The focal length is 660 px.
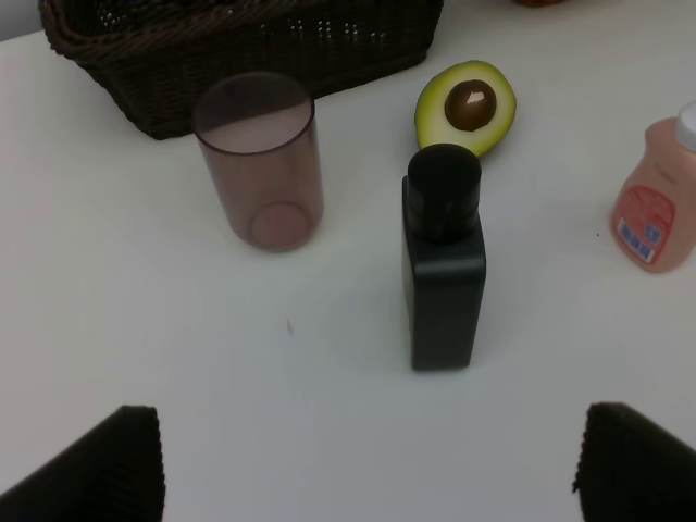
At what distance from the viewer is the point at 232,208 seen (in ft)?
1.299

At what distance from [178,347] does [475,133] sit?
0.790 feet

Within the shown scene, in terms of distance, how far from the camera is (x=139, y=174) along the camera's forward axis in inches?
18.83

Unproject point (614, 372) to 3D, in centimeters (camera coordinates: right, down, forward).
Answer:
(14.9, 6.1, 37.9)

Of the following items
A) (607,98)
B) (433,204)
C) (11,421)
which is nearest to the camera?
(433,204)

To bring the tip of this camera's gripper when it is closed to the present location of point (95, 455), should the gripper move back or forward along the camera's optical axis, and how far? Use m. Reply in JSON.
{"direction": "back", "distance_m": 0.025}

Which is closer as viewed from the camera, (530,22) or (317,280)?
(317,280)

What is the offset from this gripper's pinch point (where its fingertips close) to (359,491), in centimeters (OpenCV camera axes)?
(-0.1, 8.6, 21.8)

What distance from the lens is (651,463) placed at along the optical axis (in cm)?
9.6

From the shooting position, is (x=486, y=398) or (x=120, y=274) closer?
(x=486, y=398)

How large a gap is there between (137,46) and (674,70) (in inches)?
16.29

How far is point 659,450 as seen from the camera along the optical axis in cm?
9.8

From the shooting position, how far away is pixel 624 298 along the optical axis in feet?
1.342

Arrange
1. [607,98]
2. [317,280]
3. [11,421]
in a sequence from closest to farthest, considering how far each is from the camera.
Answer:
[11,421], [317,280], [607,98]

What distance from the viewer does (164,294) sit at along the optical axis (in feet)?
1.364

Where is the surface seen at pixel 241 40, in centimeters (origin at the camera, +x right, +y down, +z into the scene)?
(-7.5, -15.0, 44.4)

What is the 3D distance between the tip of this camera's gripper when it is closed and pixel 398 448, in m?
0.241

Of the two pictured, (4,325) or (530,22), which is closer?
(4,325)

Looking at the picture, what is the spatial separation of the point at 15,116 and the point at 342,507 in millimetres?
392

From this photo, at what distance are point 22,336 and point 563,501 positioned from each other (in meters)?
0.320

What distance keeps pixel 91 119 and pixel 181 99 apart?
3.62 inches

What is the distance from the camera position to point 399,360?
385mm

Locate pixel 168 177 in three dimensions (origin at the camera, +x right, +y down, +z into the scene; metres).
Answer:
(-0.134, -0.063, 0.476)

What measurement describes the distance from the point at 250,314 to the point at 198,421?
72 mm

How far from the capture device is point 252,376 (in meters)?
0.381

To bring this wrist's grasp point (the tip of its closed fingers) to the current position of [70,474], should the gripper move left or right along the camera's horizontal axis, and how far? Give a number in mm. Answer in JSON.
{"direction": "left", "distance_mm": 43}

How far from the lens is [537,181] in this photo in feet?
1.539
